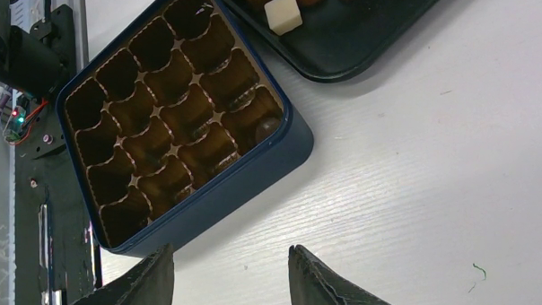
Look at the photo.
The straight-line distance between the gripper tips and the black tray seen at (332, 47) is 0.24m.
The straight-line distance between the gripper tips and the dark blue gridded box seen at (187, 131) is 0.20m.
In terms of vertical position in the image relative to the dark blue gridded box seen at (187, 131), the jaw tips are further down.
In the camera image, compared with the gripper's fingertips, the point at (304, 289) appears lower.
